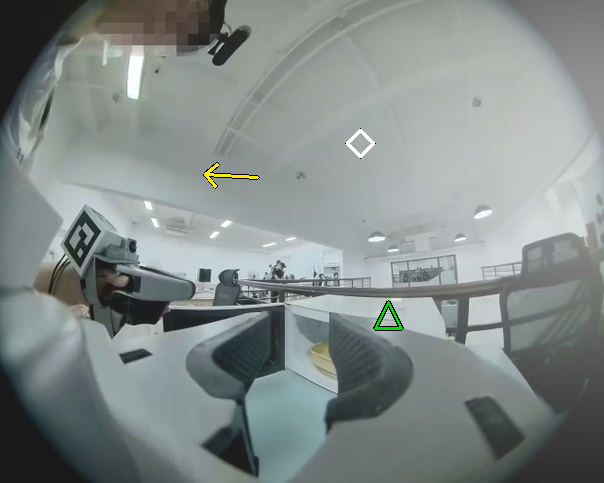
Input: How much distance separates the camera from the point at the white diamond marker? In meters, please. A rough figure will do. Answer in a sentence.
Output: That's 2.4 m.
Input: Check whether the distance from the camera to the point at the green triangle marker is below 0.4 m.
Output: yes
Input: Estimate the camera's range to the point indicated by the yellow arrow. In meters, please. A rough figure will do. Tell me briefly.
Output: Looks like 2.2 m.
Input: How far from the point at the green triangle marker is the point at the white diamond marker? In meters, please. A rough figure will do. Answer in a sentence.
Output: The distance is about 3.1 m.
